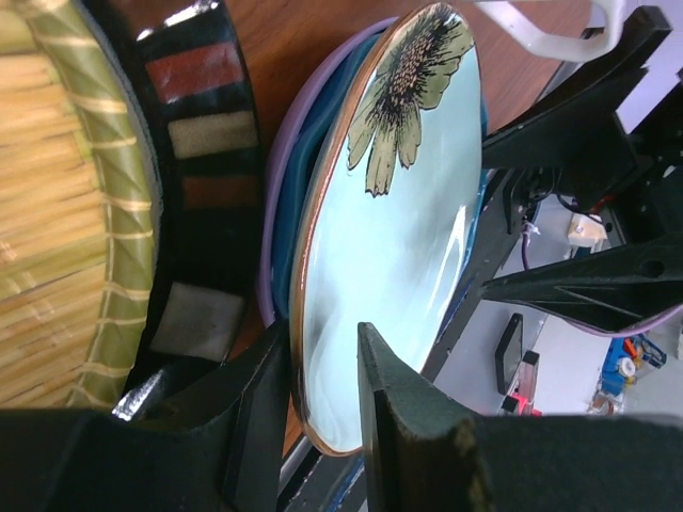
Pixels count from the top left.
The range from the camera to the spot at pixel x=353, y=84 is 12 cm.
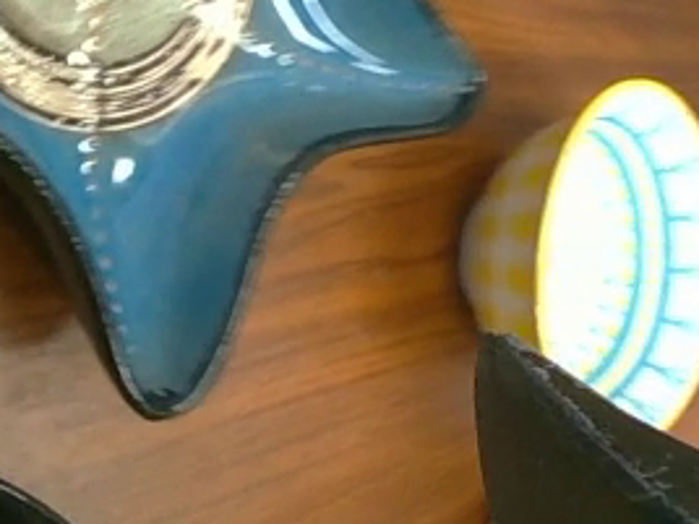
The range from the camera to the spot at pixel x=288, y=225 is 30 cm.
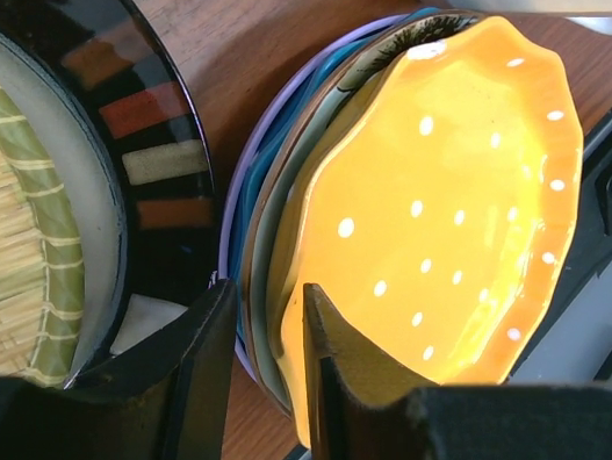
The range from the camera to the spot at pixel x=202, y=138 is 15 cm.
